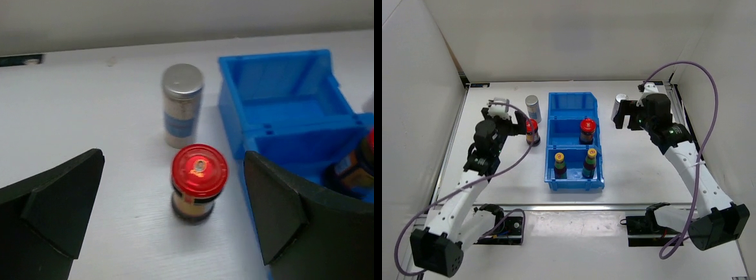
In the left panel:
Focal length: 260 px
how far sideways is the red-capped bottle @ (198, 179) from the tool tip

Compared with the fingertips, the red-capped bottle @ (198, 179) sits off to the side by 25 mm right.

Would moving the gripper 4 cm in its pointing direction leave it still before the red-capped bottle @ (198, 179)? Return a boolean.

True

